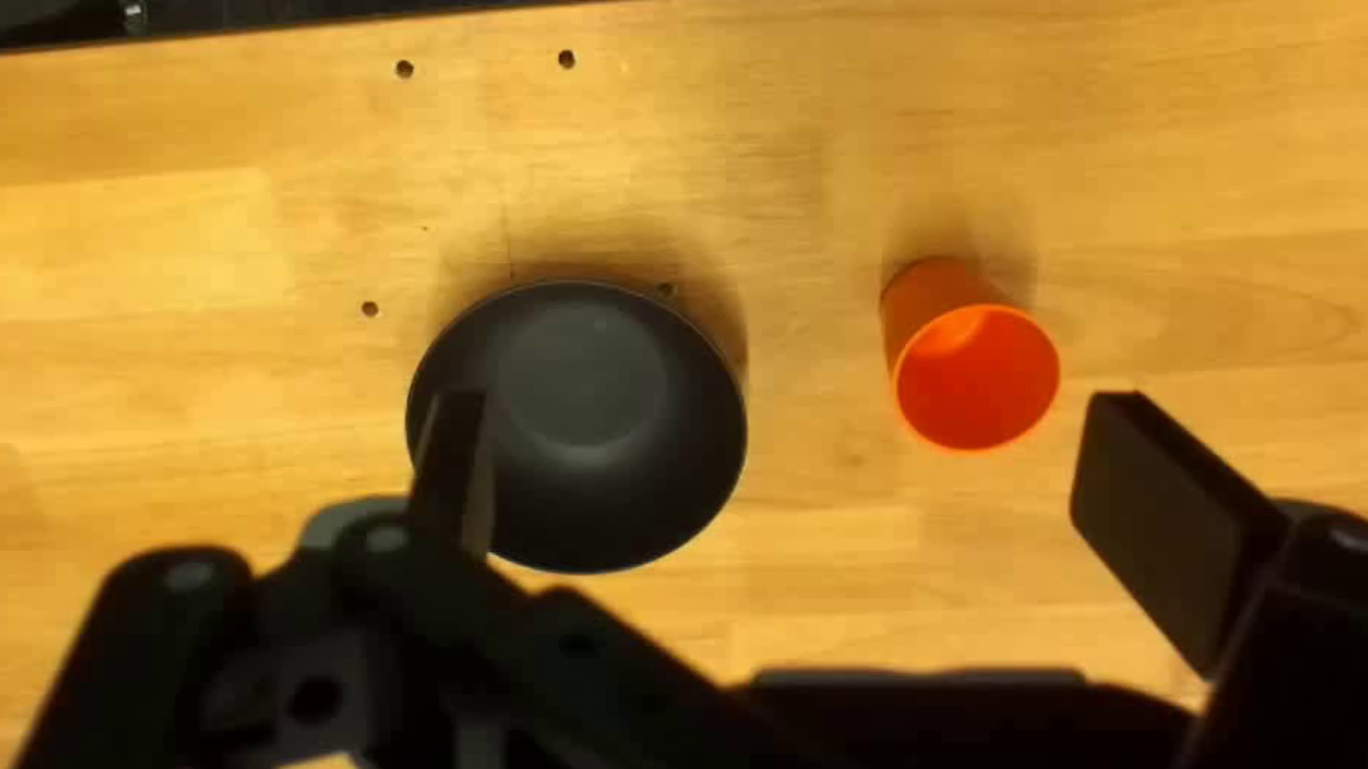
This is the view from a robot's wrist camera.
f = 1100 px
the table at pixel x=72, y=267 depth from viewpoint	607 mm.
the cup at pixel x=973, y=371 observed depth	569 mm.
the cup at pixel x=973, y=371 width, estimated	80 mm.
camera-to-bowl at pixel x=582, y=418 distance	619 mm.
